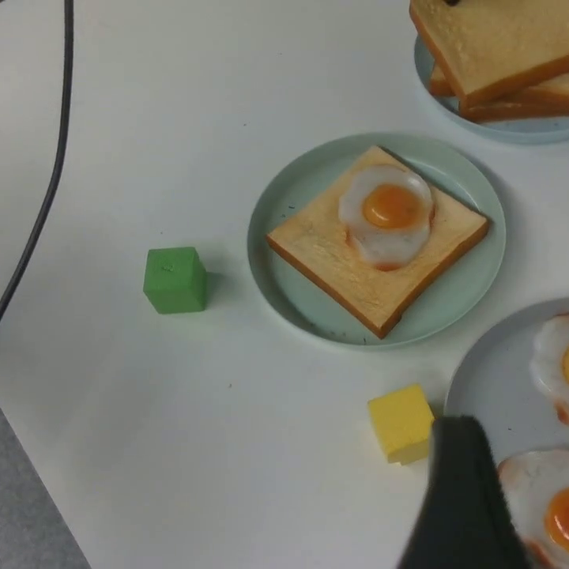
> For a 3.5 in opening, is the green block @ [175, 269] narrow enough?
yep
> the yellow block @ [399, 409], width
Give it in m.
0.036 m
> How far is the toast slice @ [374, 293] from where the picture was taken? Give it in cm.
49.5 cm
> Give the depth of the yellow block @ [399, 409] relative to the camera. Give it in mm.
434 mm
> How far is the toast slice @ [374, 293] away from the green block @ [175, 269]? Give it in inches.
5.6 in
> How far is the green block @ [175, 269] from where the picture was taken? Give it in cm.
50.5 cm
